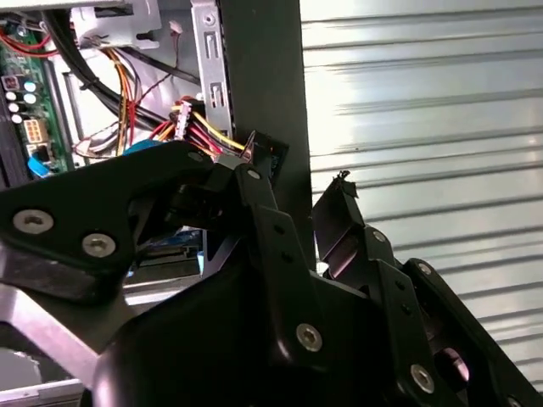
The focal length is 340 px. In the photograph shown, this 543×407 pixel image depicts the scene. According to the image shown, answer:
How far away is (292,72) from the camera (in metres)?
0.159

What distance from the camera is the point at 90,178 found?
3.15 inches

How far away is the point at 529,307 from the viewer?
43.2 centimetres

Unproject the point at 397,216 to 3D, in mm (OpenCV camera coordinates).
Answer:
(144, 17, 379)

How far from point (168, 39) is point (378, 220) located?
0.927 feet

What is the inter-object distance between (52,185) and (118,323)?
34 millimetres

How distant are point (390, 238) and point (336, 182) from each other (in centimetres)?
26.2

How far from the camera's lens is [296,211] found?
17.7 cm

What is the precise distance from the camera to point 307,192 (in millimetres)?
175

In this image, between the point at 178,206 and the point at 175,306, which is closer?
the point at 175,306

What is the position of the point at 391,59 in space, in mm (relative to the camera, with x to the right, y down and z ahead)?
(122, -143, 335)

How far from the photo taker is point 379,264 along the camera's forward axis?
0.324 ft

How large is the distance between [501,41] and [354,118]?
0.174 m

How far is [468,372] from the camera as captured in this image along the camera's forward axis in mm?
86

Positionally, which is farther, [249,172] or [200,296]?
[249,172]

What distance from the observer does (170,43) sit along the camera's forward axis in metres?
0.301

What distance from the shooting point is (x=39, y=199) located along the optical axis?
0.068 metres

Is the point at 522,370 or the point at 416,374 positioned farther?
the point at 522,370

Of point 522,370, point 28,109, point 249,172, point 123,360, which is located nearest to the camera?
point 123,360

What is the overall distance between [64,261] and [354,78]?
12.95 inches

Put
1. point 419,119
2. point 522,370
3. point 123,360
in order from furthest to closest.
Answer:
1. point 522,370
2. point 419,119
3. point 123,360

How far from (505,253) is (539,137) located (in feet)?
0.460

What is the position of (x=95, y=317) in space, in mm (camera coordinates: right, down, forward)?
(-33, 22, 63)
